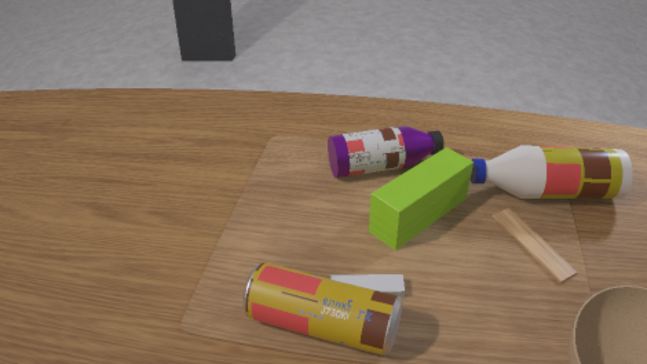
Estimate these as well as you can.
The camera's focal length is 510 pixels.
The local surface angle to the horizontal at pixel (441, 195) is 90°.
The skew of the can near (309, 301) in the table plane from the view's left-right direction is 20°.
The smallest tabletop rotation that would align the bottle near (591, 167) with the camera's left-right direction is 1°.
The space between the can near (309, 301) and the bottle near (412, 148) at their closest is 17 centimeters.
